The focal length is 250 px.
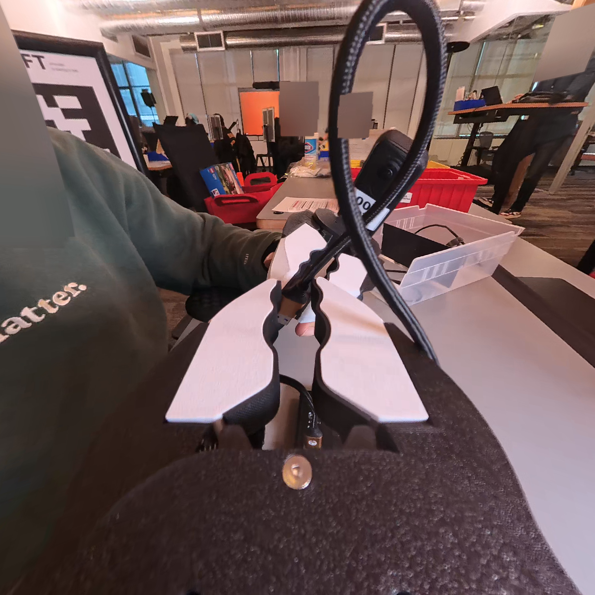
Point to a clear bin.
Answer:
[451,251]

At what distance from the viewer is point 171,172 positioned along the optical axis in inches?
129.78

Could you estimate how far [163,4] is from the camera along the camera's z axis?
13.299ft

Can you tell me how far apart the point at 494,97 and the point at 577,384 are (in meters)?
3.731

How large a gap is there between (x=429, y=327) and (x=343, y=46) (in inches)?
15.36

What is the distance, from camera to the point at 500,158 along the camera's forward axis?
298.7 centimetres

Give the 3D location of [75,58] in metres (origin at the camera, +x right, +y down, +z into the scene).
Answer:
(-0.440, -0.475, 0.495)

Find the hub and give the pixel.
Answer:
[310,418]

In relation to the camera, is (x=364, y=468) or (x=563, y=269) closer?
(x=364, y=468)

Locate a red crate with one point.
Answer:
(444, 190)

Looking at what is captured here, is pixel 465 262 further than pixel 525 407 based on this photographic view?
Yes

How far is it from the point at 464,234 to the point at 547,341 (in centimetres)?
27.9

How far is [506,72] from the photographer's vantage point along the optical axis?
4.697m

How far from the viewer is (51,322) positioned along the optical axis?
0.206 m

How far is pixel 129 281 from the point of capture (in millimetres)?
294

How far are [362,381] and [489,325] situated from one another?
420mm

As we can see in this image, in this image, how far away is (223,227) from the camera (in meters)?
0.451

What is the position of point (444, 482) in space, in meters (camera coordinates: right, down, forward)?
(0.028, 0.036, 0.048)

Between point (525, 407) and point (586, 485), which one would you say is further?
point (525, 407)

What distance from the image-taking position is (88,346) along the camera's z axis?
0.228 meters
